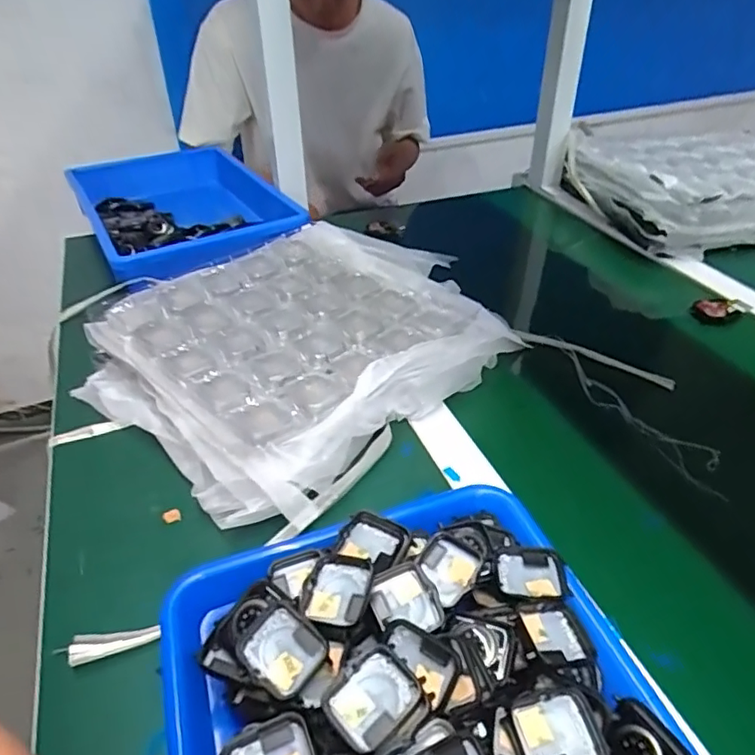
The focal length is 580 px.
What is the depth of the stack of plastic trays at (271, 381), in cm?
58.2
